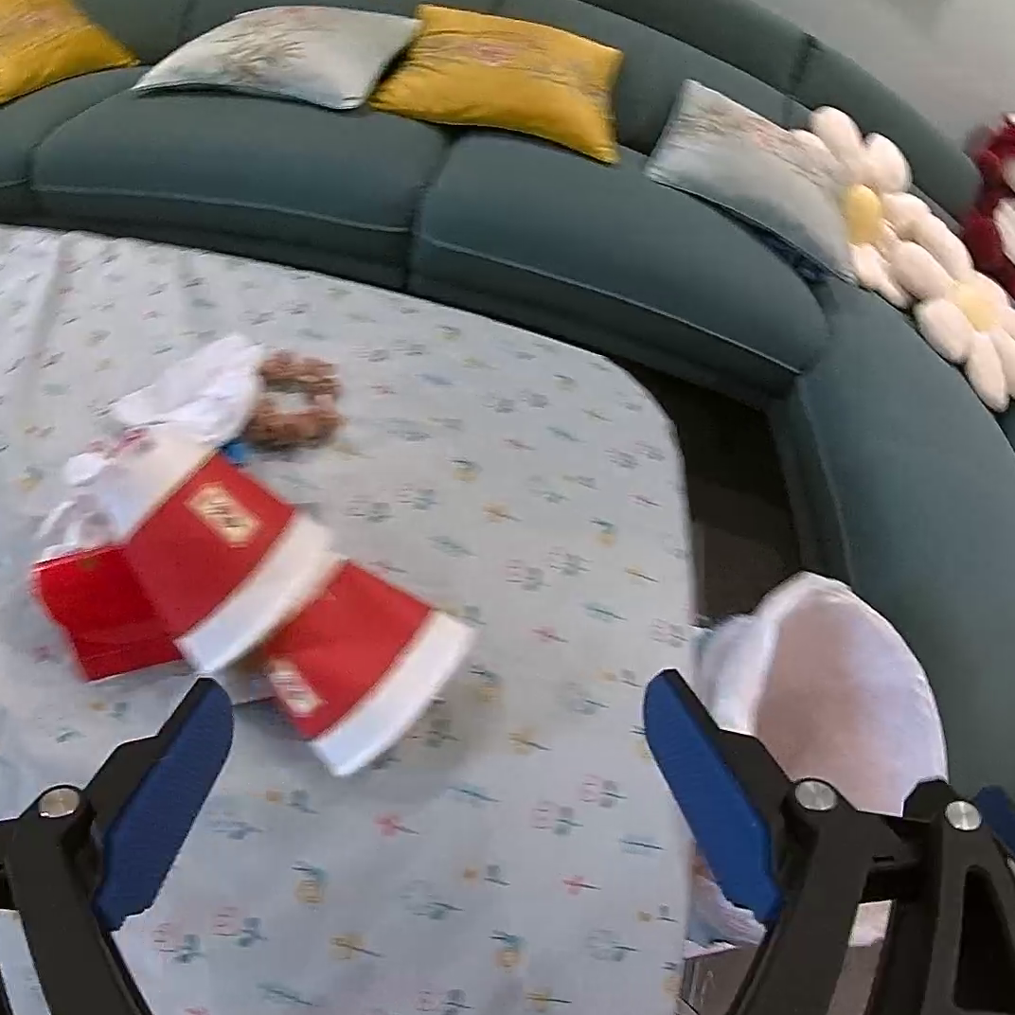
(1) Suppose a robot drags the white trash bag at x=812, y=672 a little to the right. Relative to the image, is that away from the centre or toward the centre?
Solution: away from the centre
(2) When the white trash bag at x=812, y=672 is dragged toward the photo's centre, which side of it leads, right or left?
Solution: left
